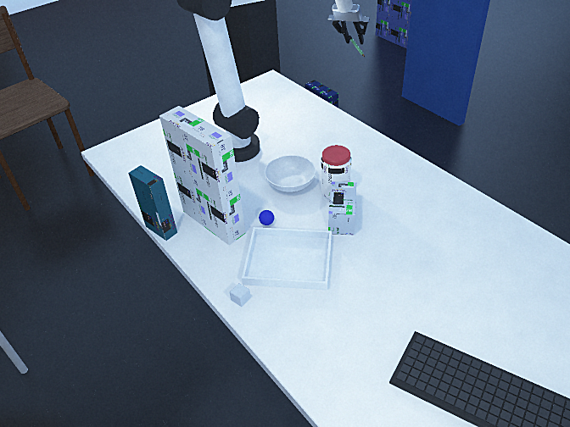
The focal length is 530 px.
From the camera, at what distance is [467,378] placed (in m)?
1.02

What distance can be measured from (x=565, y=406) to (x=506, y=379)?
0.10 meters

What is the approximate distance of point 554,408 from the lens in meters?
0.96

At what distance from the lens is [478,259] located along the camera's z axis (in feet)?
4.10

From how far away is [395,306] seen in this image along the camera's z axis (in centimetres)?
116.7

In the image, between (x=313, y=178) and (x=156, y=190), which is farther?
(x=313, y=178)

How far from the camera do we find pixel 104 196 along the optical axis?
111.38 inches

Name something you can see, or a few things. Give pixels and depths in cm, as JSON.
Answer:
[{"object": "bowl", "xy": [290, 173], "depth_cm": 151.4}, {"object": "keyboard", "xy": [483, 390], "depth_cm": 100.0}, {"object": "box", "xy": [204, 173], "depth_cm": 120.8}]

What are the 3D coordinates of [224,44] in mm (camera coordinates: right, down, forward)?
(-152, -423, 1330)

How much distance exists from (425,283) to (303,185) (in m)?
0.41

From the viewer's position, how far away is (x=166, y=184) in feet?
4.97

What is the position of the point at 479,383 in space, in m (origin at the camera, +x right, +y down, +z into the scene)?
(0.367, 0.321, 1.007)

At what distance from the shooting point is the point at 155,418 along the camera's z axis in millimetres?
1914

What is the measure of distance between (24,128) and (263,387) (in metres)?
1.68

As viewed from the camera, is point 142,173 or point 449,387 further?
point 142,173

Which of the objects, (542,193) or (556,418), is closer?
(556,418)

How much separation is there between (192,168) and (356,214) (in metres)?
0.44

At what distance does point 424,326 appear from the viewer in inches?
44.29
